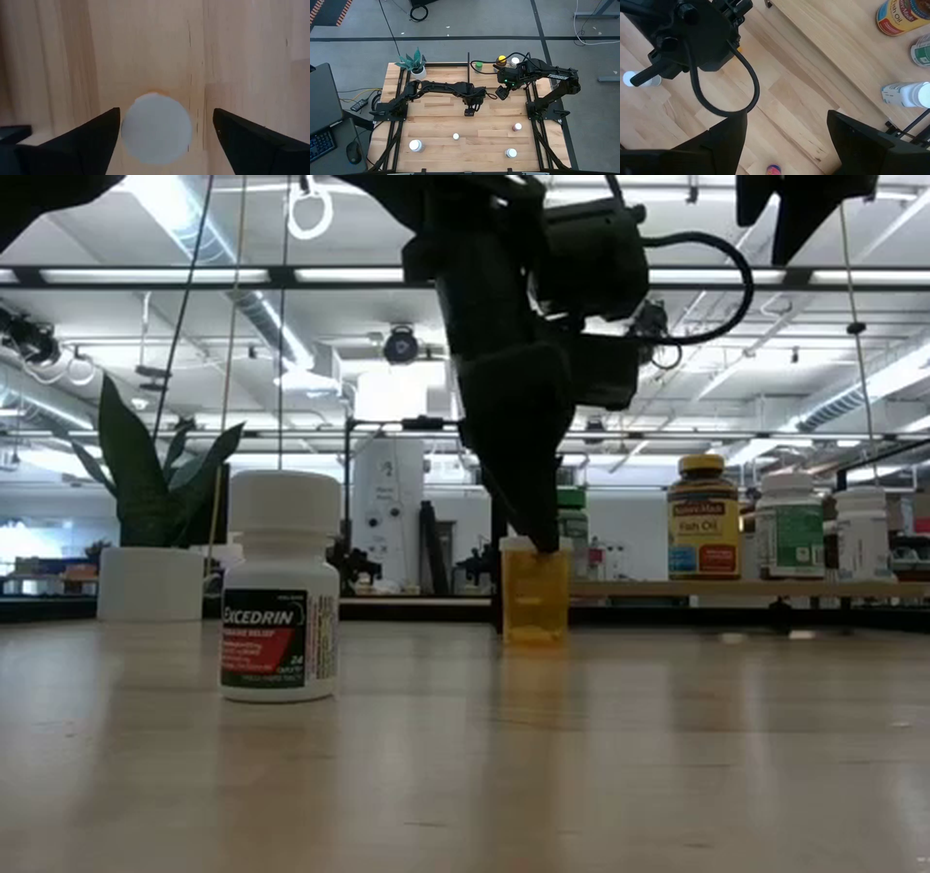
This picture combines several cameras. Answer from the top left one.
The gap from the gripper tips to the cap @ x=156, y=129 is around 1.9 centimeters.
